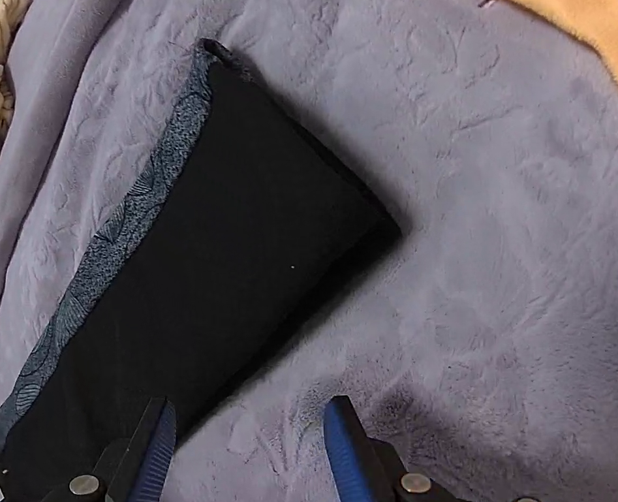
Does the surface at (547, 125) lie farther from the camera than the surface at (79, 190)? True or false?
false

Camera distance of the surface at (271, 106)? Roughly is fine.
0.16 meters

farther from camera: the surface at (153, 47) or the surface at (573, 490)?
the surface at (153, 47)

how far apart the surface at (524, 451) and the surface at (273, 259)
Roughly is fine.
0.12 meters

Depth of the surface at (273, 259) from the viewer? Roughly is fine.
0.16 meters

